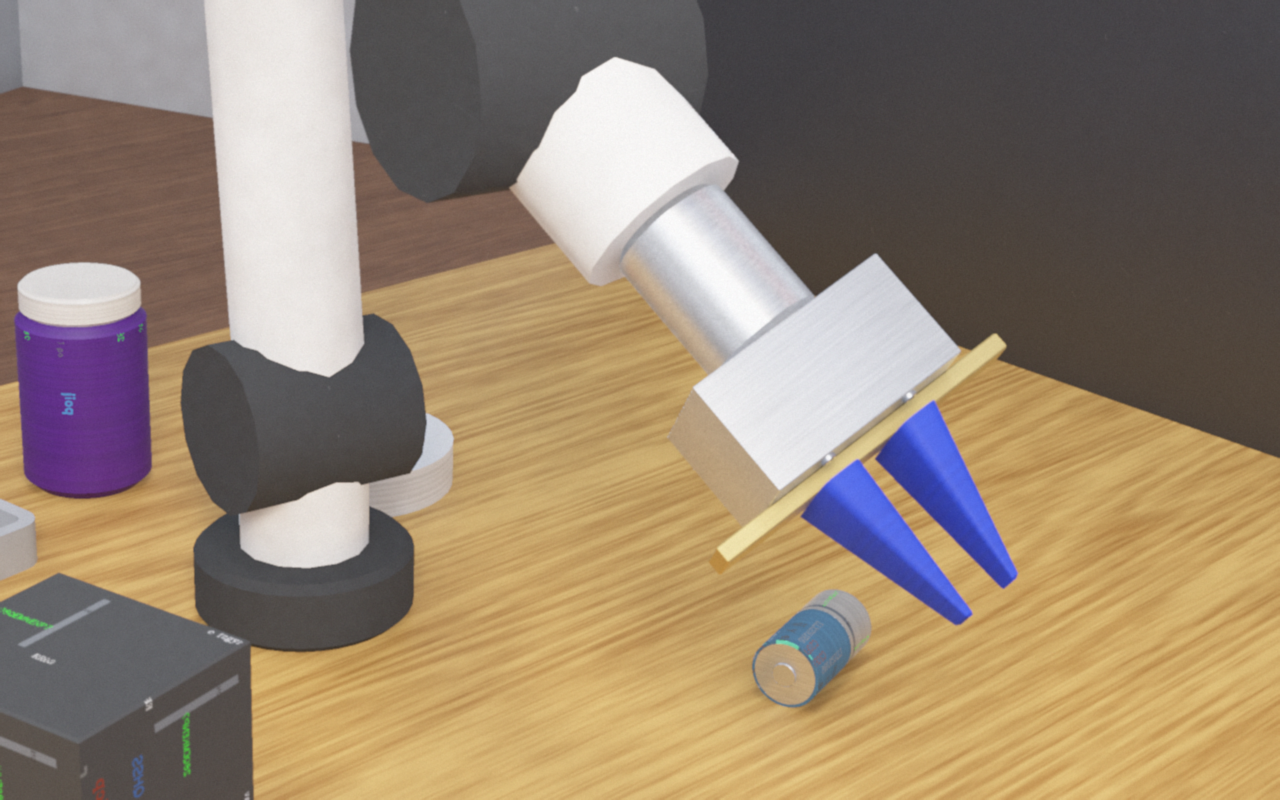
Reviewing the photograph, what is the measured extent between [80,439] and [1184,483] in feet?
2.000

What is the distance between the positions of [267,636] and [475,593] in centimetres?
11.6

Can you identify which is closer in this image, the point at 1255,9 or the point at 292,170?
the point at 292,170

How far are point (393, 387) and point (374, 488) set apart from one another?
0.152m

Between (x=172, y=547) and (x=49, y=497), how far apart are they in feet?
0.302

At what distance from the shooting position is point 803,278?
1.539 meters

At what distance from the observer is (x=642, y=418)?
1.316 metres

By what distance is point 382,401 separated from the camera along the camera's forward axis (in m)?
1.020

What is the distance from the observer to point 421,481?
1.178 m

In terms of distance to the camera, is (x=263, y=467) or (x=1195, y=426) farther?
(x=1195, y=426)

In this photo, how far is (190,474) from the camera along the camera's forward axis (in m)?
1.212

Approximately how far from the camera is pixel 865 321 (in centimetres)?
68.5

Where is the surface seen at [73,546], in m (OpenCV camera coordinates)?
(-0.286, 0.074, 1.124)

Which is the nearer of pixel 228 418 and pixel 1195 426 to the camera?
pixel 228 418

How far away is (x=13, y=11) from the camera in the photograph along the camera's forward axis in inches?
201.79

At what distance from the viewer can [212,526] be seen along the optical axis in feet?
3.519

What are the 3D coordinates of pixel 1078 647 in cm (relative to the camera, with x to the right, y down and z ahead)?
(21.1, 11.9, 107.4)
